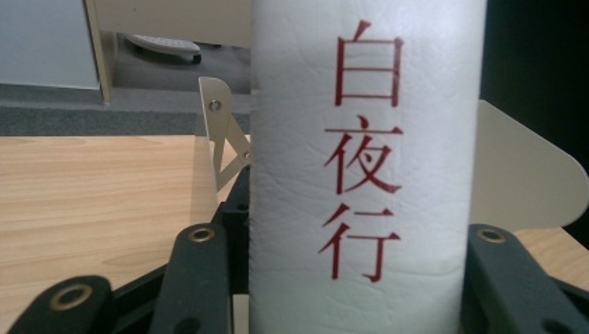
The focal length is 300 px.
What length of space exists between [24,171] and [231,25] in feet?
3.92

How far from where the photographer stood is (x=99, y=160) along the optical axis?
0.35 meters

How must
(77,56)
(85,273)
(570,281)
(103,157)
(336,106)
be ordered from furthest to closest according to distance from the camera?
(77,56) → (570,281) → (103,157) → (85,273) → (336,106)

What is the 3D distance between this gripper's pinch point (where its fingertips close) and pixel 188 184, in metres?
0.28

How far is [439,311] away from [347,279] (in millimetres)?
21

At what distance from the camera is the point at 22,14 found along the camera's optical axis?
1.01 meters

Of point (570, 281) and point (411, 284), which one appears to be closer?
point (411, 284)

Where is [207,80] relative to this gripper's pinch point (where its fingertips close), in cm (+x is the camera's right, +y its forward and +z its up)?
(-7.0, 9.6, 6.8)

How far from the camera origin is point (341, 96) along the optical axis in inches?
2.18

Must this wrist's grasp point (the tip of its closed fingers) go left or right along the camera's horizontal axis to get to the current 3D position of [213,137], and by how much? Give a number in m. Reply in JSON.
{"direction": "left", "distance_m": 0.075}

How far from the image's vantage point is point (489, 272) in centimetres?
6.1

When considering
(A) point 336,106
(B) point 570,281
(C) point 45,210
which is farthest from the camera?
(B) point 570,281

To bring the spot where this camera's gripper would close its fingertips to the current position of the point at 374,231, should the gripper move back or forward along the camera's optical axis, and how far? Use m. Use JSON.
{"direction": "back", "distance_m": 0.055}

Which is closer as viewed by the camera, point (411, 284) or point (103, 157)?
point (411, 284)

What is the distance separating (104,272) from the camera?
258mm

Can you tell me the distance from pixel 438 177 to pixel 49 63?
1494 millimetres

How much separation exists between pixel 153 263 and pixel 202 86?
171mm

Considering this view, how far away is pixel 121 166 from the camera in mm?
349

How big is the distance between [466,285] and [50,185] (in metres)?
0.37

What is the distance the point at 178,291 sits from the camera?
2.28 inches

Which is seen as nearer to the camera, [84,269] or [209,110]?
[209,110]

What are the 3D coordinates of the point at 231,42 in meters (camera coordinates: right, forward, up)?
(-0.290, 1.377, 0.571)

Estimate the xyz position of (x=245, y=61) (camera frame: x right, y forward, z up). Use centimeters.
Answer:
(-31.6, 191.9, 67.0)

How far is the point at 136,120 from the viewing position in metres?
1.25

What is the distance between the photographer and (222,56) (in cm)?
190.0

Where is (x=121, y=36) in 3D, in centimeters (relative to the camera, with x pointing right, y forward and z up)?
(-100.4, 173.4, 75.5)

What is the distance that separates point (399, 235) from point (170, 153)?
0.37 meters
